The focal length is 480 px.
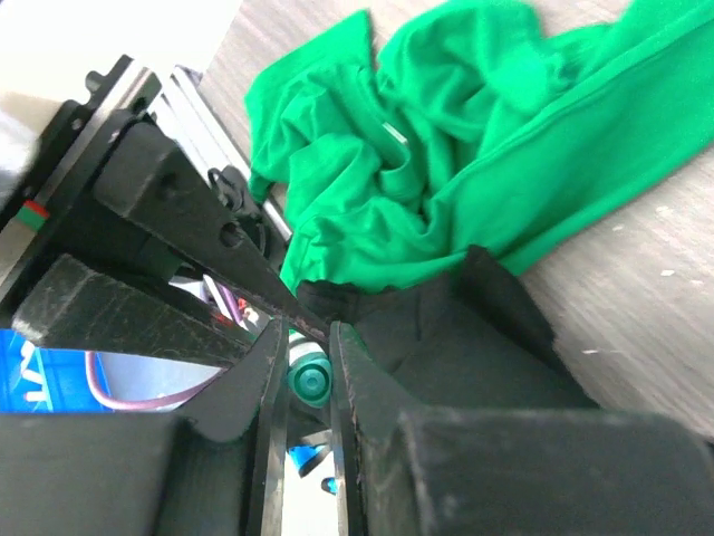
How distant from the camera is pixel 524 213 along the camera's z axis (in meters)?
0.28

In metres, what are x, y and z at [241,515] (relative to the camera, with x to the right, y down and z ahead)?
(-0.015, 0.031, 0.060)

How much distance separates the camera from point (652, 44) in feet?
0.82

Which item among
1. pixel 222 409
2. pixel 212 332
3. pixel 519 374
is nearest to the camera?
pixel 222 409

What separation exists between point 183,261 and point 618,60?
236 mm

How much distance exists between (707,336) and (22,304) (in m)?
0.29

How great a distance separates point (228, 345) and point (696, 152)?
24.8cm

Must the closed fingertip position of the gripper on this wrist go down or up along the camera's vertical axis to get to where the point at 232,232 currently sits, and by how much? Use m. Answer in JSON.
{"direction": "up", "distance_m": 0.031}

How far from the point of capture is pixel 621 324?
0.28m

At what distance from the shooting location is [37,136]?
0.10 m

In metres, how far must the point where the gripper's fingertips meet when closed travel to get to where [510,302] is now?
0.15

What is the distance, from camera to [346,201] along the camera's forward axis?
34.5cm

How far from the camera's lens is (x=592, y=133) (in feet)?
0.87

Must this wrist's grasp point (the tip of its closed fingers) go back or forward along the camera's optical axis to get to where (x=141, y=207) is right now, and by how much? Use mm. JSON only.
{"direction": "back", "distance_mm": 38}

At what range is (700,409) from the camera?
251 millimetres

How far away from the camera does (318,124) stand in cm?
37.1

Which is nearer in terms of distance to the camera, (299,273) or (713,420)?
(713,420)

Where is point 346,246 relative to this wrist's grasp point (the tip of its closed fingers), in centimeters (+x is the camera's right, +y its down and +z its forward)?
(0.7, -3.6, 20.8)

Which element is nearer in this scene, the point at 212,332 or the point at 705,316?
the point at 212,332

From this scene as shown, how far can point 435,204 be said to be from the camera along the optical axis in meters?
0.31

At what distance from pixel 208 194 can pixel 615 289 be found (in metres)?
0.24

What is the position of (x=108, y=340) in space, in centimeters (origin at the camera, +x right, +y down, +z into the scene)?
(-6.4, 1.9, 12.0)

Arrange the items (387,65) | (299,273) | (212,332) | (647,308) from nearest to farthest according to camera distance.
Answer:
(212,332) < (647,308) < (387,65) < (299,273)

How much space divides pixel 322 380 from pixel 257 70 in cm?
44.9

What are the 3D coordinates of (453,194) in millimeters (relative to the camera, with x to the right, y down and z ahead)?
(59, -45, 306)

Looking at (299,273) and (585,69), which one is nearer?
(585,69)

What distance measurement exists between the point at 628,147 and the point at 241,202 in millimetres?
307
